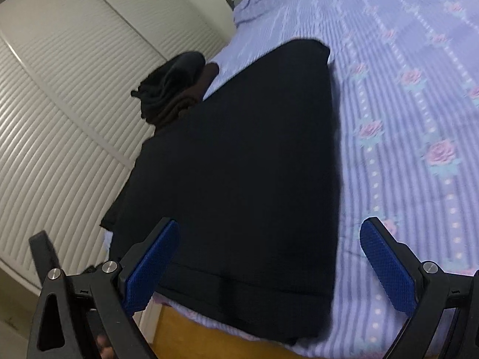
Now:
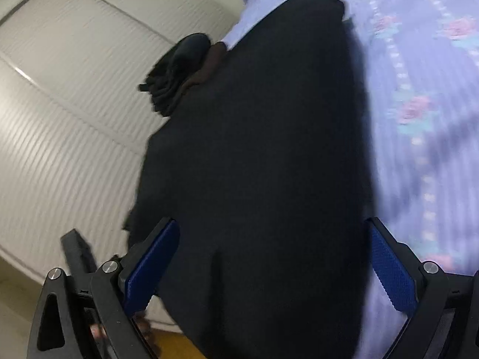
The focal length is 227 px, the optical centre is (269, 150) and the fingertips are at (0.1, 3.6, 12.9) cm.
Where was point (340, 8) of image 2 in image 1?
[326, 54]
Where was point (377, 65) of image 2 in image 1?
[348, 99]
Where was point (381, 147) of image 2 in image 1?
[345, 153]
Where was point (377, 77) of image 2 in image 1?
[347, 108]
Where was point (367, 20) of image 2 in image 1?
[346, 64]
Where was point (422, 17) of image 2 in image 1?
[386, 66]
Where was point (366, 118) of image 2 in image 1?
[337, 135]
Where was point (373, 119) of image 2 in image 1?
[342, 135]
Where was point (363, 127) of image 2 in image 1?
[335, 141]
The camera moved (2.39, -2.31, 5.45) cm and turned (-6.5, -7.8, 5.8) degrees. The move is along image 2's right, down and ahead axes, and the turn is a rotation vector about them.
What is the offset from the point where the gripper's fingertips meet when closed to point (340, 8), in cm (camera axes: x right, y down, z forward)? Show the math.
In image 1: (326, 54)
Lens distortion: too large to triangulate
Depth: about 17.1 cm
Right of the camera: about 6.5 cm
Down from the camera: about -13.1 cm
Offset = (right, down, depth) - fingertips = (6.5, -13.1, 17.1) - (0.1, 3.6, 12.9) = (6.4, -16.7, 4.2) cm
Would the fingertips close on that exact spot? no
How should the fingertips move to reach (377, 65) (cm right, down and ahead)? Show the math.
In image 1: (348, 99)
Lens distortion: too large to triangulate
Depth: about 13.8 cm
Right of the camera: about 7.6 cm
Down from the camera: about -6.0 cm
Offset = (right, down, depth) - fingertips = (7.6, -6.0, 13.8) - (0.1, 3.6, 12.9) = (7.5, -9.6, 0.9) cm
Would the fingertips close on that exact spot? no
